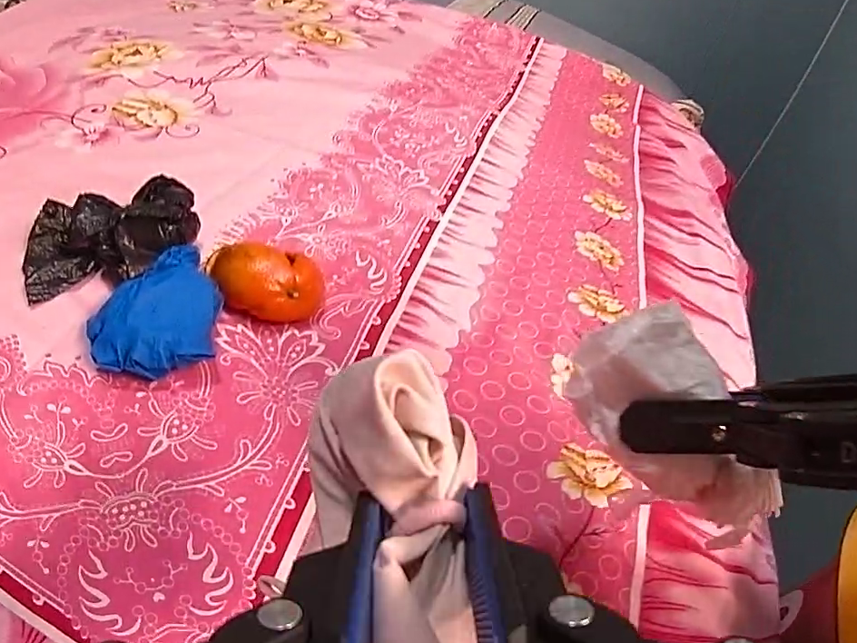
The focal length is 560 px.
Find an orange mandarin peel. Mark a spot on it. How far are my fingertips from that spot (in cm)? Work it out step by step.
Where the fingertips would meet: pixel (418, 516), depth ≈ 13.1 cm
Orange mandarin peel: pixel (267, 281), depth ≈ 31.3 cm
Ahead = object depth - fingertip depth = 31.3 - 13.1 = 18.2 cm
Right of the fingertips ≈ -8.8 cm
Down from the fingertips ≈ -8.6 cm
Straight-line distance = √(ahead² + right² + down²) = √(18.2² + (-8.8)² + (-8.6)²) = 22.0 cm
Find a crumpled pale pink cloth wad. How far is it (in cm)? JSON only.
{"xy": [397, 424], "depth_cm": 11.6}
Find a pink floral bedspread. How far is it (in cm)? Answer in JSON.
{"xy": [237, 97], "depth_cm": 51.0}
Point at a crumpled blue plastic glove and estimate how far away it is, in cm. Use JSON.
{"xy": [156, 316], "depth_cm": 26.7}
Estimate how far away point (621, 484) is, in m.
0.318
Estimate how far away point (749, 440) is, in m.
0.146
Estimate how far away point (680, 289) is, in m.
0.495
